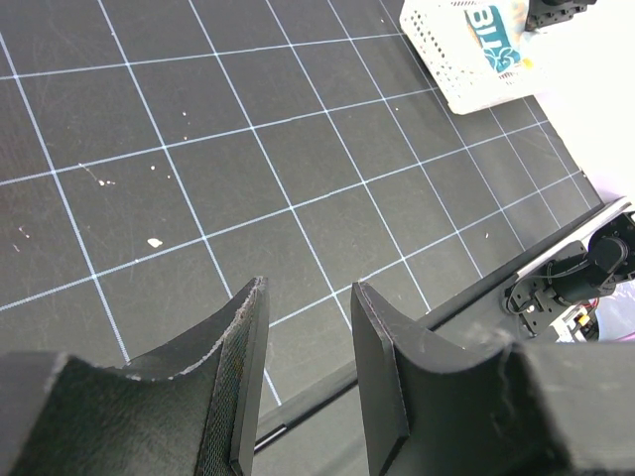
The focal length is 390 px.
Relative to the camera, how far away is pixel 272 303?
0.401m

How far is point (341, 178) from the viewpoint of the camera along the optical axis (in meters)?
0.487

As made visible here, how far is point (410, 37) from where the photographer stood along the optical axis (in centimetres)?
62.1

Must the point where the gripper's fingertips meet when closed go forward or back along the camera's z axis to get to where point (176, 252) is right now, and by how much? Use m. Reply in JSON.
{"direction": "forward", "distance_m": 0.231}

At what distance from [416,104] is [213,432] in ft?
1.946

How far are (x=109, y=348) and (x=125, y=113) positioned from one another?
239 millimetres

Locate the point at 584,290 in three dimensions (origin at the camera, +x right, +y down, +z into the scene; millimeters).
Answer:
(351, 66, 507)

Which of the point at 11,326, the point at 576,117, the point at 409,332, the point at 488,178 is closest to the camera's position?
the point at 409,332

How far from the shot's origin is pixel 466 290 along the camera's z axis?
0.511 meters

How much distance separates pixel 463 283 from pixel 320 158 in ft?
0.807

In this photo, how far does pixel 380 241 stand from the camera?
18.81 inches

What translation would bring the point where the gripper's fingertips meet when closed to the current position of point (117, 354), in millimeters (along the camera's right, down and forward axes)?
(-170, 80, 184)

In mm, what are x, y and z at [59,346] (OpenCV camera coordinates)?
(-215, 88, 319)

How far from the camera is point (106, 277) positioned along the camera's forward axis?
34.9 cm

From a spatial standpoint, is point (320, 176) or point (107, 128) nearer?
point (107, 128)

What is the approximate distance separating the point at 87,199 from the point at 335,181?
268mm

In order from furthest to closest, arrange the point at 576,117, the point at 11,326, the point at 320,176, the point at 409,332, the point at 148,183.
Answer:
the point at 576,117, the point at 320,176, the point at 148,183, the point at 11,326, the point at 409,332

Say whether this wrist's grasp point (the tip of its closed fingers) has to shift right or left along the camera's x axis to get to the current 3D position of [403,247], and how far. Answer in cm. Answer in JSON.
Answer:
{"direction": "right", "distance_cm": 10.9}

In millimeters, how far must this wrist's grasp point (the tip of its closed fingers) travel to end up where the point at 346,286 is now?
295

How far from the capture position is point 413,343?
0.270 feet

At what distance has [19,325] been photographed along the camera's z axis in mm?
313

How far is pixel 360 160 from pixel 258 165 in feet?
0.456

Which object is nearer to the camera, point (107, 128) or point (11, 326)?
point (11, 326)

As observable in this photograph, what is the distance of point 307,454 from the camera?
36.5 centimetres

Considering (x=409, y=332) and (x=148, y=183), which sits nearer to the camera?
(x=409, y=332)

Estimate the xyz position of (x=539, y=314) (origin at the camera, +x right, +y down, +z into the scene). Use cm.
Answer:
(30.0, 10.2, 52.5)

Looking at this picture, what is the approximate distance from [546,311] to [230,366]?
56.3cm
